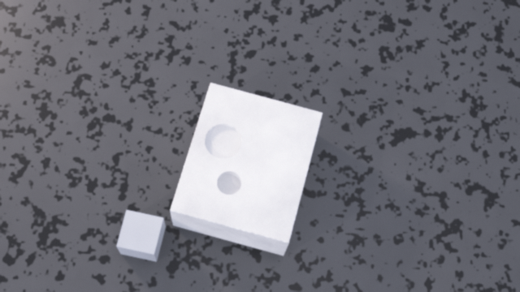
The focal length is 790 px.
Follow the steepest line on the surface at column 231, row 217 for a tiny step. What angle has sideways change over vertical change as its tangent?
90 deg.

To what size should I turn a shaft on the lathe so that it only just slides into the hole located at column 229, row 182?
22mm.

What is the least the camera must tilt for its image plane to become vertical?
71 deg.

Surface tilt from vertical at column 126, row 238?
90 deg.

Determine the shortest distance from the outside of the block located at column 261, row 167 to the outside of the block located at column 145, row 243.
7mm.

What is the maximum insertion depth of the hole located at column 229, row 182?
9mm.

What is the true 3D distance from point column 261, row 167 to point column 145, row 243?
121mm.

